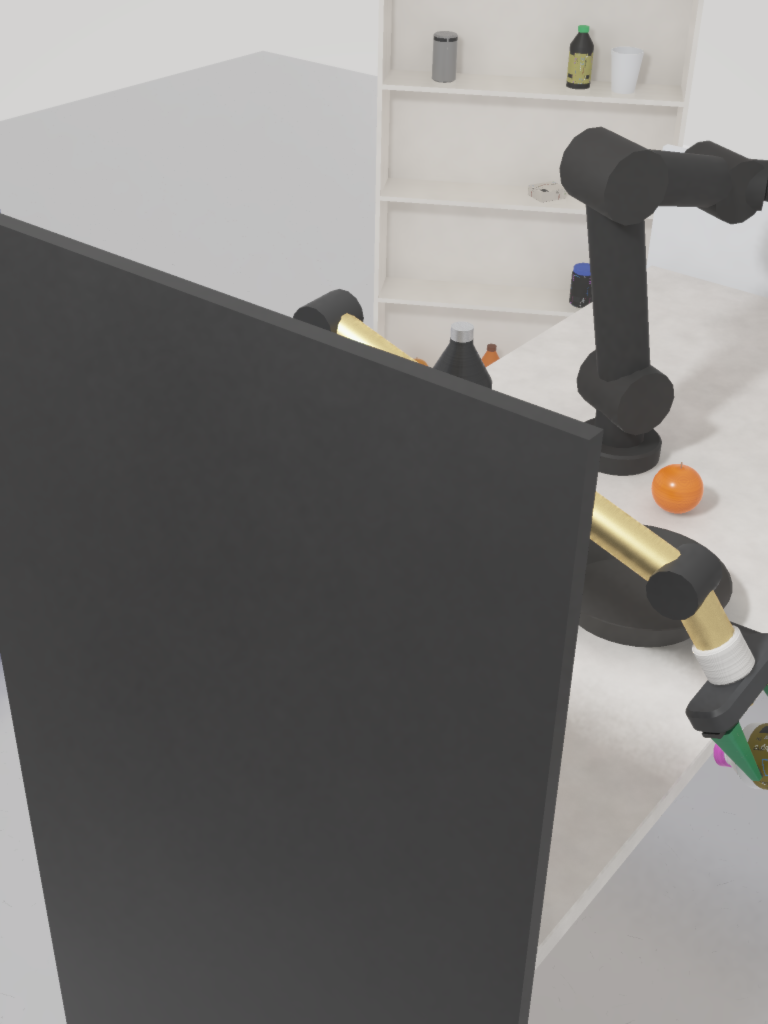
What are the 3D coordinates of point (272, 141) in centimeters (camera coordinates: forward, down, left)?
(613.2, -174.6, 52.5)

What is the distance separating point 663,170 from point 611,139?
0.265 ft

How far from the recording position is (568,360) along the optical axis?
231.4 centimetres

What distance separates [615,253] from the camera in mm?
1794

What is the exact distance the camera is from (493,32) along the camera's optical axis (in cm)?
354.0

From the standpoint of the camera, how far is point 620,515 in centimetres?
129.9

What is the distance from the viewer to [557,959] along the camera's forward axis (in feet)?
7.410

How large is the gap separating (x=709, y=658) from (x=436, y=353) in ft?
9.414

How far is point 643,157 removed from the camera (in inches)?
67.04

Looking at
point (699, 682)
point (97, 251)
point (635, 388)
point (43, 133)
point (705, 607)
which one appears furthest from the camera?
point (43, 133)

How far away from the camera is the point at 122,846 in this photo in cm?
160.5

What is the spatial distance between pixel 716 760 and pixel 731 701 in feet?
0.482

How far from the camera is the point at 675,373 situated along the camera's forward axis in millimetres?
2280

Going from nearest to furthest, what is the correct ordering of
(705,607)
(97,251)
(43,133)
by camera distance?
(97,251)
(705,607)
(43,133)

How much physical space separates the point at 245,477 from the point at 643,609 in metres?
0.733

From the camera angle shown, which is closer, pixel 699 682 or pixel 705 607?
pixel 705 607

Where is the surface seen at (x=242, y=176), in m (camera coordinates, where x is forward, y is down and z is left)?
(5.702, -1.470, 0.620)

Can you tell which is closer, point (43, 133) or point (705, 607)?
point (705, 607)

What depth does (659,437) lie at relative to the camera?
2016 millimetres

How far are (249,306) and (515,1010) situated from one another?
0.703m

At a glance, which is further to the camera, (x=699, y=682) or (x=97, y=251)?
(x=699, y=682)

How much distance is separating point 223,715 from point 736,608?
734 millimetres

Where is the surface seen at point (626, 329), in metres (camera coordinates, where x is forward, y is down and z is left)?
(1.866, -0.262, -0.348)
